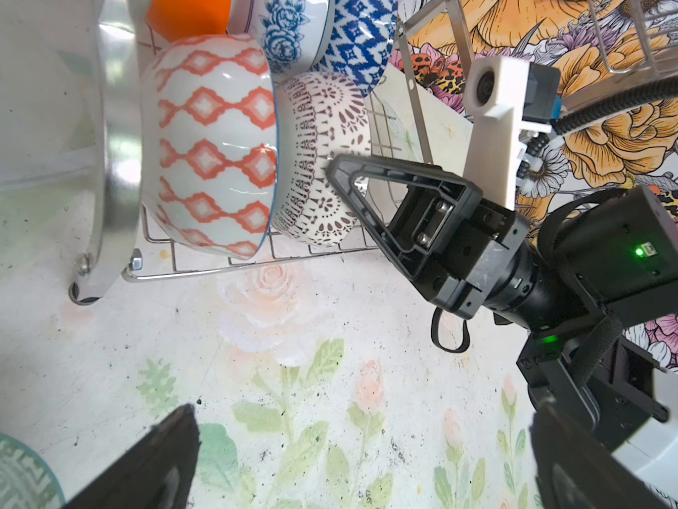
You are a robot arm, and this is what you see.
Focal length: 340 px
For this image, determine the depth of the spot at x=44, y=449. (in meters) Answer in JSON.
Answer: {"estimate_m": 0.206}
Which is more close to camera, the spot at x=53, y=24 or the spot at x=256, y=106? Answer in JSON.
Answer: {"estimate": "spot at x=256, y=106"}
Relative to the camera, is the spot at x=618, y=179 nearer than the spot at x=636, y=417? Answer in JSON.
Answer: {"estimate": false}
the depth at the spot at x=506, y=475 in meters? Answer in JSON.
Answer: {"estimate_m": 0.511}
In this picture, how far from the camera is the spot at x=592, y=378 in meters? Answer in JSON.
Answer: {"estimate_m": 0.220}
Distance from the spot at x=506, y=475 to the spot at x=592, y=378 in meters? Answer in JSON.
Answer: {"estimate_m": 0.380}
